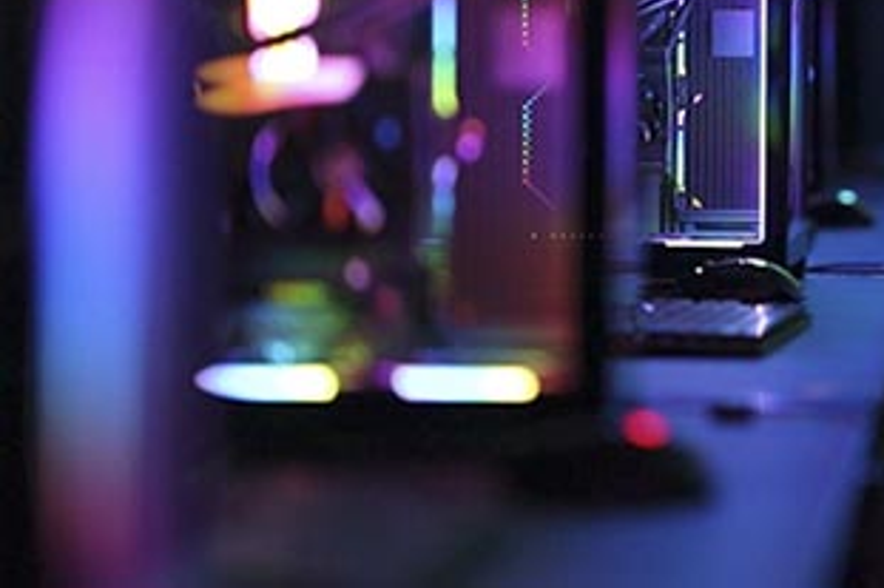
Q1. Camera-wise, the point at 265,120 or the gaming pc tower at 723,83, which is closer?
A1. point at 265,120

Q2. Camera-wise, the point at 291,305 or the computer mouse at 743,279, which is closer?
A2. point at 291,305

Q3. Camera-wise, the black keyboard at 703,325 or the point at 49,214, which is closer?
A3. point at 49,214

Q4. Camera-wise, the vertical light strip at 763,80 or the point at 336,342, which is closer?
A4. point at 336,342

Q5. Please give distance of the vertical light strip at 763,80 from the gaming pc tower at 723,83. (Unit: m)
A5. 0.07

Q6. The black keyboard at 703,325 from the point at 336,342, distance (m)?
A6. 0.67

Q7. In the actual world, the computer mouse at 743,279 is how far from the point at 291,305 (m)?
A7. 0.95

